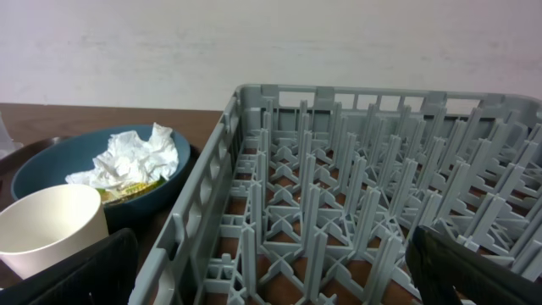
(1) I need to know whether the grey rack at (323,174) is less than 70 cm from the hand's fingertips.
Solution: yep
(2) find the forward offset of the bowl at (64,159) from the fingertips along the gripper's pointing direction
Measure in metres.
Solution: 0.269 m
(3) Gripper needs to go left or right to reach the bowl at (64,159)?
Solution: left
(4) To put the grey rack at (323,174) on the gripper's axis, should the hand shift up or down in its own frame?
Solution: down
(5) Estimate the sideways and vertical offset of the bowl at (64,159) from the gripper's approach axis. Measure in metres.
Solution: 0.287 m to the left and 0.098 m down
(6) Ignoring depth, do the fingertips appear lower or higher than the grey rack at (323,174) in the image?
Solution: lower
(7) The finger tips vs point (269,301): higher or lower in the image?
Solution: higher
